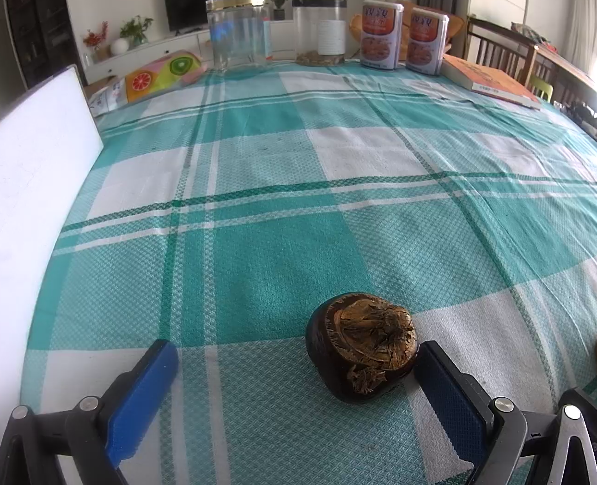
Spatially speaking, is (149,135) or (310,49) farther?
(310,49)

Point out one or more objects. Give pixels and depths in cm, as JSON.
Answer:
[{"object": "dark brown wrinkled fruit", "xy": [362, 348], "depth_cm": 8.7}]

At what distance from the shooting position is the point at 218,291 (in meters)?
0.128

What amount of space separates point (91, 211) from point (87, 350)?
0.113 meters

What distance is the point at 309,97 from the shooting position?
0.920 feet

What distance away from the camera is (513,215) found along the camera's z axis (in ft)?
0.542

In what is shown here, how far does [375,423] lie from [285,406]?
0.036m

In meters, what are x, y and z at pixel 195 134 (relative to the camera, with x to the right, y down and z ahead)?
(-0.093, -0.099, 0.234)

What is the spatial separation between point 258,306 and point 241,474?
7.2cm

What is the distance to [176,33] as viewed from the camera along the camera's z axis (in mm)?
1950

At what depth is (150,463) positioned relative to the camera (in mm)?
75

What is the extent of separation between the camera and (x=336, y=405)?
95 mm

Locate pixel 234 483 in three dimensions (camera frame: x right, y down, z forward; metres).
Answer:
(-0.023, 0.087, 0.074)

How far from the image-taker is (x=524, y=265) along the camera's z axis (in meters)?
0.135

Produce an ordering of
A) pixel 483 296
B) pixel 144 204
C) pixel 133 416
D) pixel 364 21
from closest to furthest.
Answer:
1. pixel 133 416
2. pixel 483 296
3. pixel 144 204
4. pixel 364 21

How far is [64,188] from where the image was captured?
168mm

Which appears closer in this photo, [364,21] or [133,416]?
[133,416]

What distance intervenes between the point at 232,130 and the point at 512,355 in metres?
0.258
